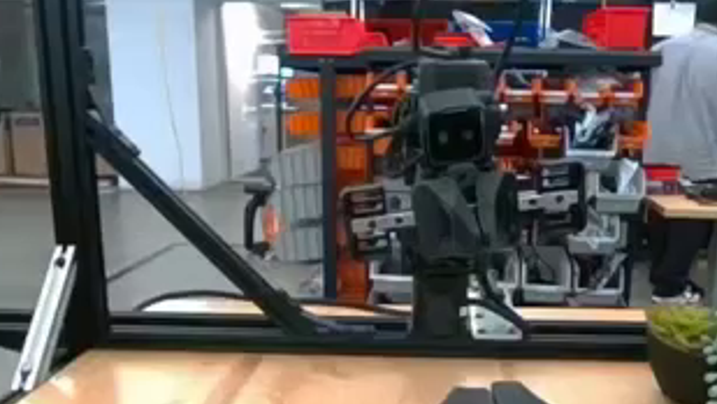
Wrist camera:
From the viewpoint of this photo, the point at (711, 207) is 2.1 m away.
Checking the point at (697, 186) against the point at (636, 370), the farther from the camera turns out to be the point at (697, 186).
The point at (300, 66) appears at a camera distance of 2.6 m.
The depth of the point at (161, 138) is 5.3 m.
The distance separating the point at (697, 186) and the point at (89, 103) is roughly 2.0 m.
